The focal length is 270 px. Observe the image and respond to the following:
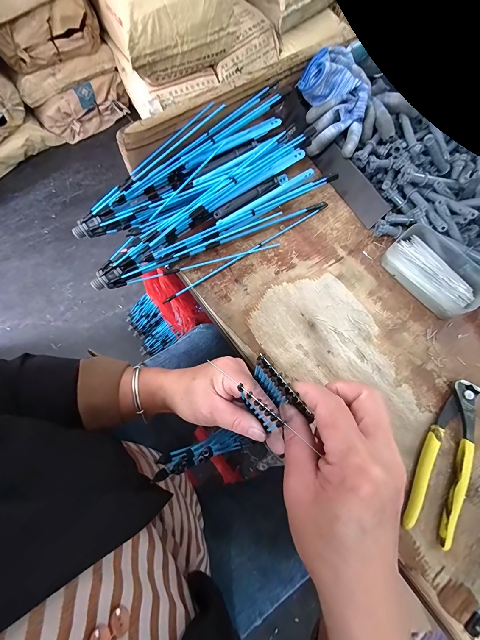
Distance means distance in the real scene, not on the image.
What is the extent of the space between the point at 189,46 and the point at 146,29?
201 millimetres

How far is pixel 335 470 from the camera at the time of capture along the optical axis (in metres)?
0.143

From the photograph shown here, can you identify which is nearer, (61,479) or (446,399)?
(61,479)

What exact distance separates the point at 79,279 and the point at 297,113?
116.0 centimetres

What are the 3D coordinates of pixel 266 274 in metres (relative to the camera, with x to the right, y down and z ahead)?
(0.034, -0.059, 0.353)

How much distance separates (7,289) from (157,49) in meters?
1.181

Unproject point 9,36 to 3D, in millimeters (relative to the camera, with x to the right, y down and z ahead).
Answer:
(-919, -1134, 1088)

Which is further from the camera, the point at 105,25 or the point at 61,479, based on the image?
the point at 105,25

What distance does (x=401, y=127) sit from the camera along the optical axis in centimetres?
39.6

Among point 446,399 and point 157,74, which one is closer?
point 446,399

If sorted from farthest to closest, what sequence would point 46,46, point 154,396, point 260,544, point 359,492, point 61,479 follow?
point 46,46, point 260,544, point 154,396, point 61,479, point 359,492

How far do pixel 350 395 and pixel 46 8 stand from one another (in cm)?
178.8

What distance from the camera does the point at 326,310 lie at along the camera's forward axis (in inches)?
13.50

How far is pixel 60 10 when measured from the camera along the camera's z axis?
1.113 m

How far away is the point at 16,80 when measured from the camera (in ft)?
3.976

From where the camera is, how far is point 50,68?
1.262 metres

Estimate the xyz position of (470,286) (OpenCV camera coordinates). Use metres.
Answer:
(0.294, -0.043, 0.348)

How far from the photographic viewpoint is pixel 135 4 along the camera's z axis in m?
1.010

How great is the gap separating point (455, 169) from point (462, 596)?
1.600 ft

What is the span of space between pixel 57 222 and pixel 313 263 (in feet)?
4.666

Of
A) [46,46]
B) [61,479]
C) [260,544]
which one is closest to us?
[61,479]

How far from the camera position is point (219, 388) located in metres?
0.240

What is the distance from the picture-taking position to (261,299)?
13.46 inches
